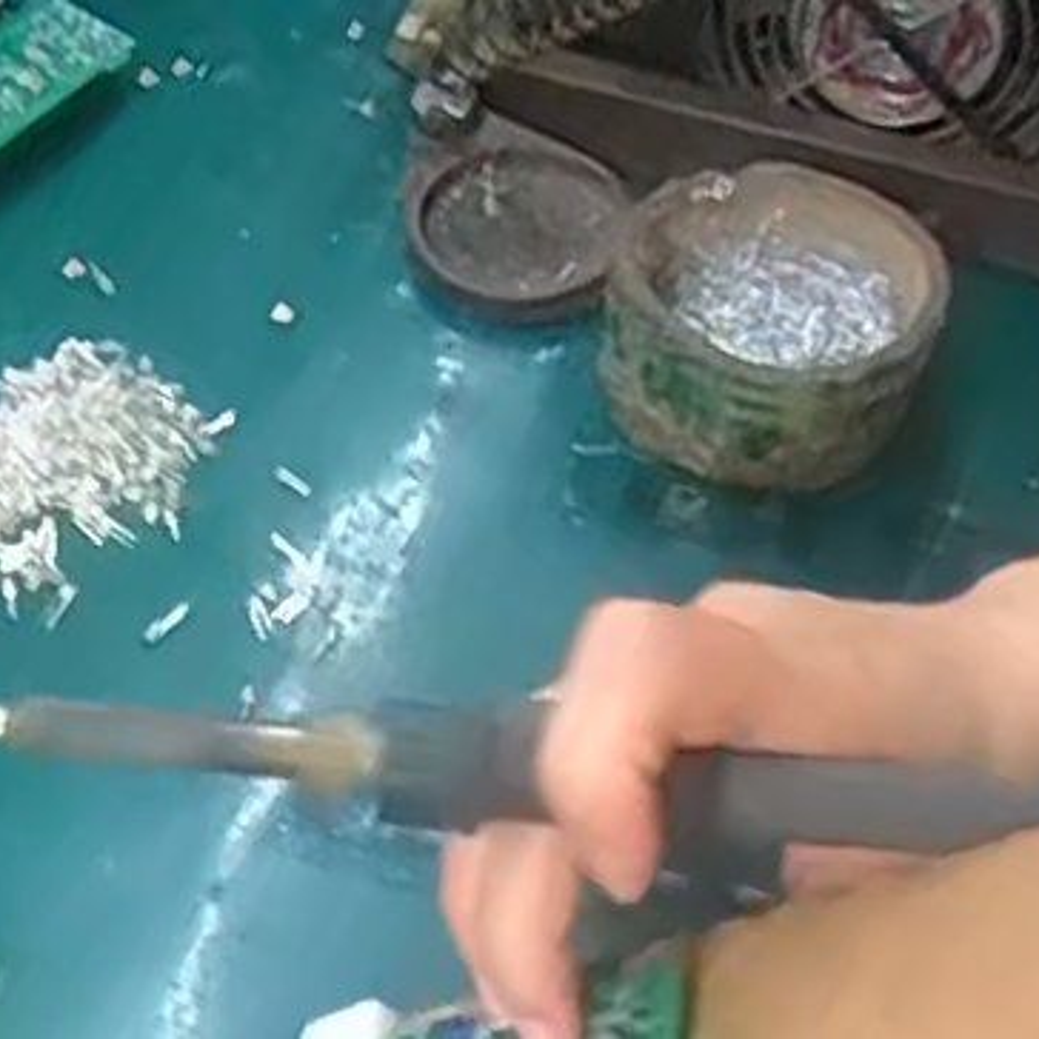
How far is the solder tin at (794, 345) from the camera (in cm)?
44.5
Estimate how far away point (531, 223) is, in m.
0.477
